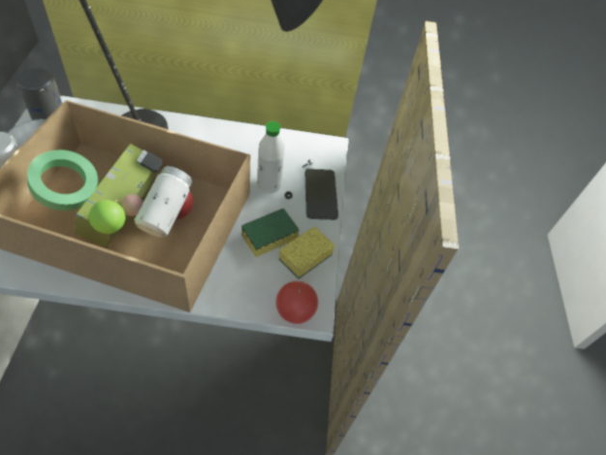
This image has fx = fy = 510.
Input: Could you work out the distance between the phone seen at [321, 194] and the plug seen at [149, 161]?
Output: Approximately 14.2 in.
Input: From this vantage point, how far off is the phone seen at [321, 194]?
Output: Around 43.2 in.
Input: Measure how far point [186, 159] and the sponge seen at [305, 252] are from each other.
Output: I get 12.7 in.
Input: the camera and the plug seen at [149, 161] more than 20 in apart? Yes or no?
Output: Yes.
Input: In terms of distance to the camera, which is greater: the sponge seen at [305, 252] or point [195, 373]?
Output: Point [195, 373] lies farther out.
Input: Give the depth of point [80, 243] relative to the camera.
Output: The camera is 32.7 in from point [80, 243].
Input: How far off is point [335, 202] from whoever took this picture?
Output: Close to 42.9 in.
